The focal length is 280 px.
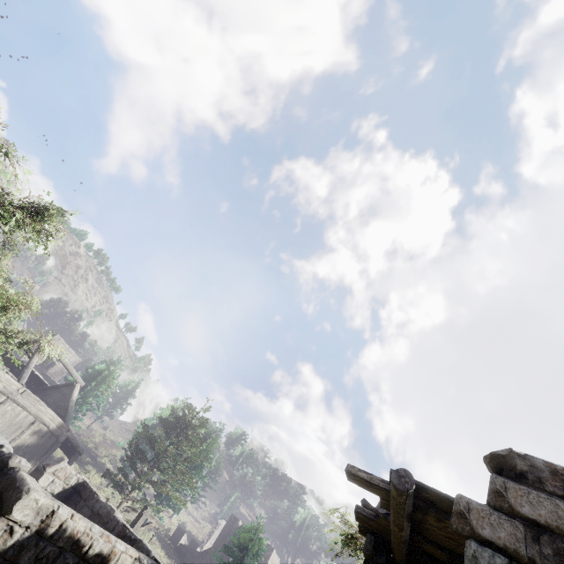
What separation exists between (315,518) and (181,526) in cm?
3609

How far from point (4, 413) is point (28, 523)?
17.8 metres

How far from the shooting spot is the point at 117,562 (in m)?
6.45

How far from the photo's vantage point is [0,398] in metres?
17.0

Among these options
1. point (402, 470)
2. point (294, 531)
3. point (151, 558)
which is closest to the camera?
point (402, 470)

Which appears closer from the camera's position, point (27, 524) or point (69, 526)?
point (27, 524)

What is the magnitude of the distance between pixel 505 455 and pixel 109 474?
2355 centimetres

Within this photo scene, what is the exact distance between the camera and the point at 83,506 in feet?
33.0

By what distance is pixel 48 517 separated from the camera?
5.23 metres

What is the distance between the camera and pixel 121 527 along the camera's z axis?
919 cm

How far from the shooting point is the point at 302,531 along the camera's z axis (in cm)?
6062

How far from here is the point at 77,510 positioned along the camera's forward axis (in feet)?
32.8

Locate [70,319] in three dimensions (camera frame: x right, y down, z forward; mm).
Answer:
(-56038, 9903, 74562)

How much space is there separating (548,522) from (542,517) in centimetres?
5

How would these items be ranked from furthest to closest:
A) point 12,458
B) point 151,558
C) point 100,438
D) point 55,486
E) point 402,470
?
point 100,438 → point 55,486 → point 151,558 → point 12,458 → point 402,470

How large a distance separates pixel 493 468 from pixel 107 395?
3768cm

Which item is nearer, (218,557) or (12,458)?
(12,458)

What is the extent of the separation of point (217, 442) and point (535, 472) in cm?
3184

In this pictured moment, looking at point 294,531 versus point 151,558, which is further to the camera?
point 294,531

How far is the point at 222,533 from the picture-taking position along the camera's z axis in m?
31.2

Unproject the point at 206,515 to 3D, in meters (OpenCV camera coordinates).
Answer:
(-15.71, 48.59, 58.78)

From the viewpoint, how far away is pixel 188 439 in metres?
21.2

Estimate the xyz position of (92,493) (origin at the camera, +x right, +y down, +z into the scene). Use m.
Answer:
(-6.94, 7.78, 10.35)
